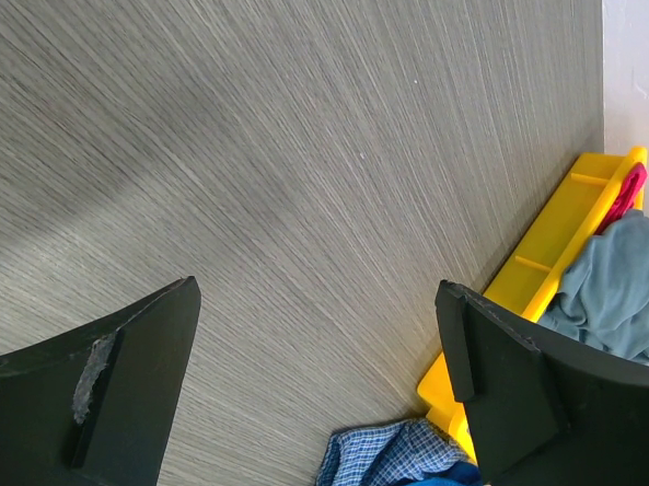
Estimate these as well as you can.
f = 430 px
Please tell me the depth of the spot at pixel (420, 3) as seen from the camera.
Options: 43 cm | 26 cm | 71 cm
Answer: 26 cm
Find which of the spot at pixel (45, 484) and the spot at pixel (14, 204) lies farther from the camera.
Options: the spot at pixel (45, 484) | the spot at pixel (14, 204)
Answer: the spot at pixel (14, 204)
Is the camera closer to the spot at pixel (83, 223) than to the spot at pixel (394, 216)?
Options: Yes | No
Answer: Yes
If you stretched a string from the spot at pixel (187, 12) straight to the spot at pixel (420, 3), how long would it be?
Options: 15 cm | 23 cm | 34 cm
Answer: 15 cm
